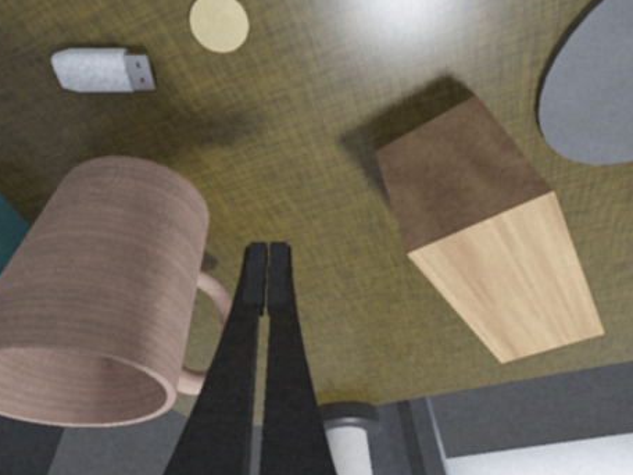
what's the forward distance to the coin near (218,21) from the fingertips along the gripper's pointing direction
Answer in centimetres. Close to 6.1 centimetres.
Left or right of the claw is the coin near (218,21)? Easy: left.
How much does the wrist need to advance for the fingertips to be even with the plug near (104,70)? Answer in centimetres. 5.2 centimetres in the pointing direction.
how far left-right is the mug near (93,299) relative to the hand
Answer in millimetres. It's 59 millimetres to the left.
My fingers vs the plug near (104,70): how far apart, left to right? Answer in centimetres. Probably 6.3 centimetres to the left.
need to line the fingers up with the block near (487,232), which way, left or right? Right, I think.
